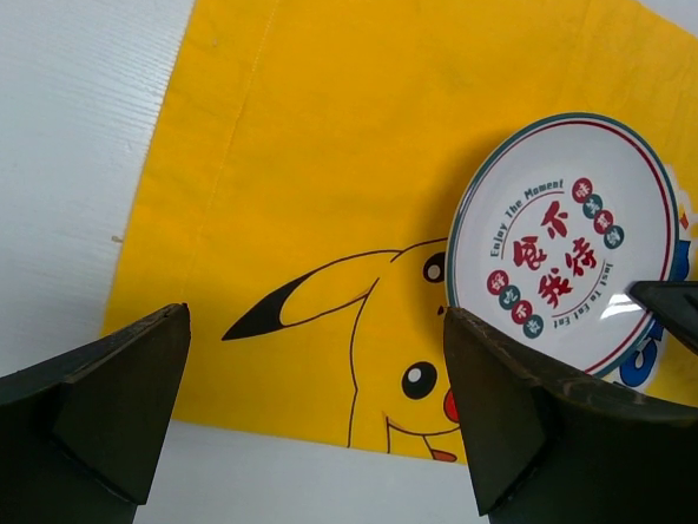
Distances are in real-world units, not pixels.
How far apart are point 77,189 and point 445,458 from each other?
323mm

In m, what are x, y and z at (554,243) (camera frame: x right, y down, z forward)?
(0.153, -0.014, 0.349)

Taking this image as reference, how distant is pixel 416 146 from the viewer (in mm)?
324

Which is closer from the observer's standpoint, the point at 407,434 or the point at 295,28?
the point at 295,28

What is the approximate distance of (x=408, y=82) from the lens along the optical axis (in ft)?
1.038

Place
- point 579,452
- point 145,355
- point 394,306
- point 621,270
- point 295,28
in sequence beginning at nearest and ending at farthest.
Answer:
point 579,452
point 145,355
point 295,28
point 394,306
point 621,270

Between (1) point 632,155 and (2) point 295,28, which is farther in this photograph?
(1) point 632,155

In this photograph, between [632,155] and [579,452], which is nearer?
[579,452]

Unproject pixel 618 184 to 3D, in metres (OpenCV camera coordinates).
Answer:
(0.202, -0.058, 0.353)

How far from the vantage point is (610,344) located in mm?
370

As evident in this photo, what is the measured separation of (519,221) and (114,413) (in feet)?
0.986

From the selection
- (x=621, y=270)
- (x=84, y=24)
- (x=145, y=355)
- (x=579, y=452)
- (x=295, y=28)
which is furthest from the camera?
(x=621, y=270)

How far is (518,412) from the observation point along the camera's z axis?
0.091m

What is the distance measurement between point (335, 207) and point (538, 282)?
0.164 metres

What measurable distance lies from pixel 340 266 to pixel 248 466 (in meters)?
0.153

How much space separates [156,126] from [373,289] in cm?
17.4

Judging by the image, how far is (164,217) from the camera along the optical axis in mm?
276

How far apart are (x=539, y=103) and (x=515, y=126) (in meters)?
0.027

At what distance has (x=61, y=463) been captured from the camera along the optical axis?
7.9 centimetres

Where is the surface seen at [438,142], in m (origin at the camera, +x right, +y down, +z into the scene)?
(0.063, -0.084, 0.329)

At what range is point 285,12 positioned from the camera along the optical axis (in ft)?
0.933

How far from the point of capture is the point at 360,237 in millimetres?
319

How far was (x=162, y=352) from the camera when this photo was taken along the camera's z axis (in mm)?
125
